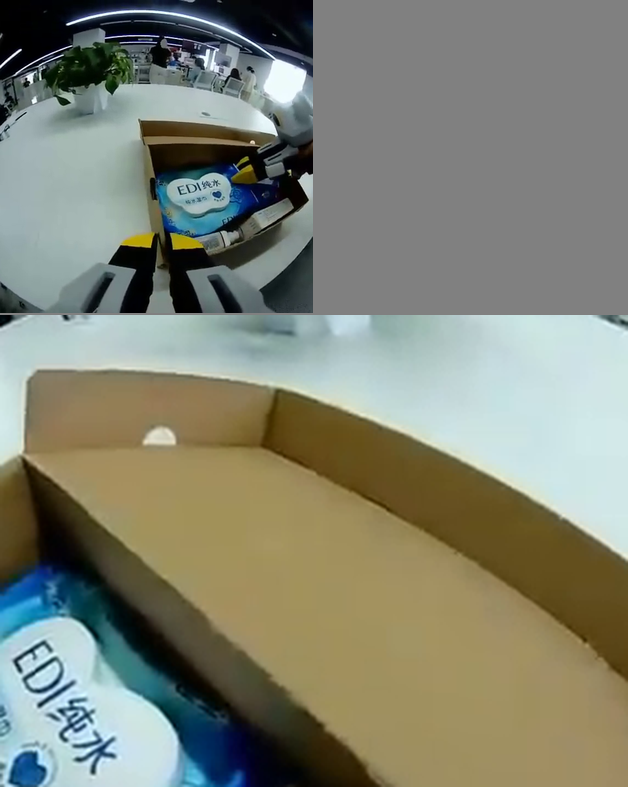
3D distance between the spot at <145, 573> and the spot at <204, 726> = 5.1 centimetres
distant one of the spot at <188, 677>, the spot at <194, 586> = the spot at <188, 677>
depth of the spot at <271, 742> = 10.5 centimetres
real distance the spot at <271, 742> to the spot at <194, 586> = 4.2 centimetres
